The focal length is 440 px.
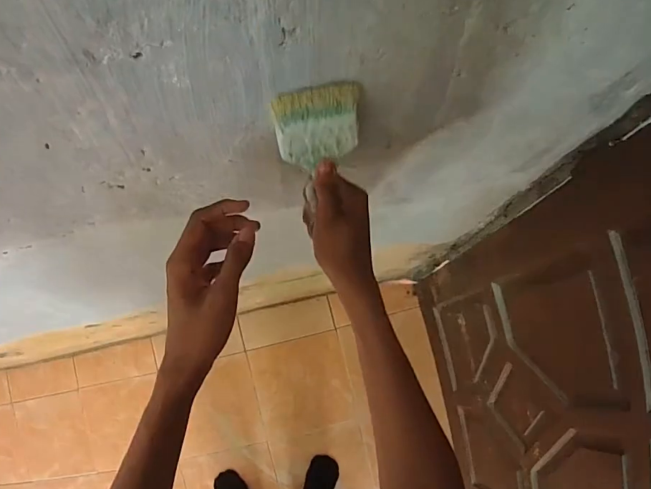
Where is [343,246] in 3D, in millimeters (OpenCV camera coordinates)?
(16, 2, 414)

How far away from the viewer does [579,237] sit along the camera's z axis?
2.113 feet

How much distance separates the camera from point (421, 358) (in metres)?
1.478

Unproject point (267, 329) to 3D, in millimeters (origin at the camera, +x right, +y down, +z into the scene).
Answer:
(-180, 265, 1352)

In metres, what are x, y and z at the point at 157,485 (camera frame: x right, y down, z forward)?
(-0.140, 0.204, 0.315)

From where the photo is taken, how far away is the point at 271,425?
1.290 m

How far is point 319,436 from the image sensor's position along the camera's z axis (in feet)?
4.154

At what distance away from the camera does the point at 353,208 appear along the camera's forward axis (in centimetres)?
42.9

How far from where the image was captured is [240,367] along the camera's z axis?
1.354 meters

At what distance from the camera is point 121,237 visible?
0.517m

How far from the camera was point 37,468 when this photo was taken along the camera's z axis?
1.171 metres

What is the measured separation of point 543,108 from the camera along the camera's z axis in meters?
0.459
